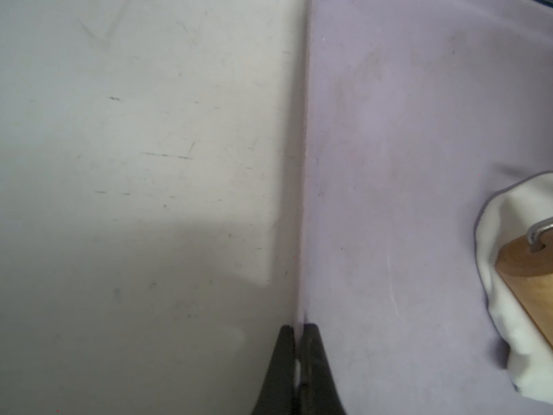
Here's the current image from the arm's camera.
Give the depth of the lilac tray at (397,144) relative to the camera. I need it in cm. 11.2
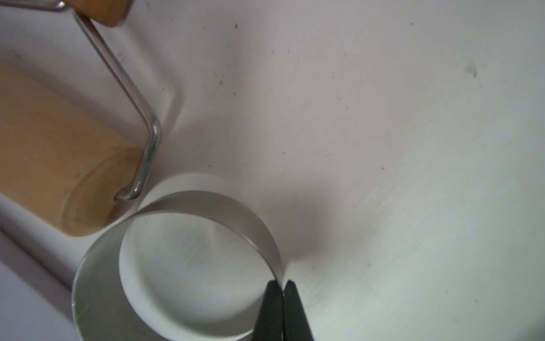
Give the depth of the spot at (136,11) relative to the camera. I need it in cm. 9.4
